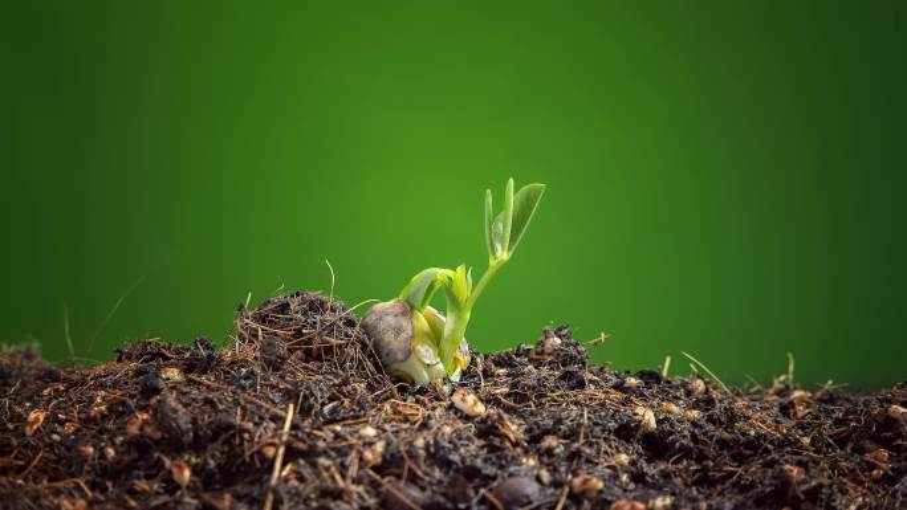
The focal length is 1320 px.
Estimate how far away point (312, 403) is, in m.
0.24
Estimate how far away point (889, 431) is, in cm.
27.0
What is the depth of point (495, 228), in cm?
27.4
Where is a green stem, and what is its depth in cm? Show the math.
Location: (463, 317)
Edge pixels: (442, 363), (503, 256)
Apparent span = √((503 - 442)² + (363 - 256)²) = 123 px
Real span ≈ 2.5 cm
Depth = focal length · real span / apparent span = 1320 · 2.5 / 123 = 26.8 cm
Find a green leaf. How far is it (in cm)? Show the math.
Location: (507, 216)
Edge pixels: (505, 252), (511, 178)
Apparent span = √((511 - 505)² + (252 - 178)²) = 74 px
Real span ≈ 1.5 cm
Depth = focal length · real span / apparent span = 1320 · 1.5 / 74 = 26.8 cm
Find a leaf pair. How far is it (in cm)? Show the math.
Location: (509, 219)
Edge pixels: (489, 258), (528, 184)
Apparent span = √((528 - 489)² + (258 - 184)²) = 84 px
Real span ≈ 1.7 cm
Depth = focal length · real span / apparent span = 1320 · 1.7 / 84 = 26.7 cm
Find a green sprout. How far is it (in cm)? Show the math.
Location: (434, 330)
Edge pixels: (391, 372), (540, 184)
Apparent span = √((540 - 391)² + (372 - 184)²) = 240 px
Real span ≈ 5.0 cm
Depth = focal length · real span / apparent span = 1320 · 5.0 / 240 = 27.5 cm
